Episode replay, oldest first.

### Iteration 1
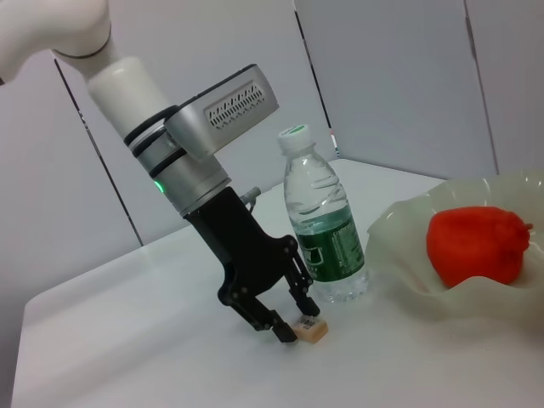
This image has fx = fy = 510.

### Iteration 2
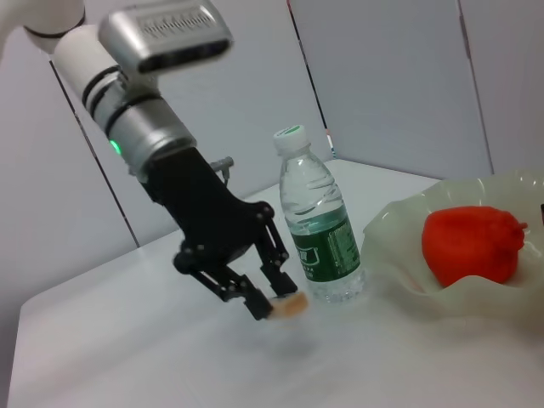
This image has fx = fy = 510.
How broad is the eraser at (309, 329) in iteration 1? ~2.8 centimetres
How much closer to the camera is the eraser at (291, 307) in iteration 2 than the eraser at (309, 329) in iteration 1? 7.1 centimetres
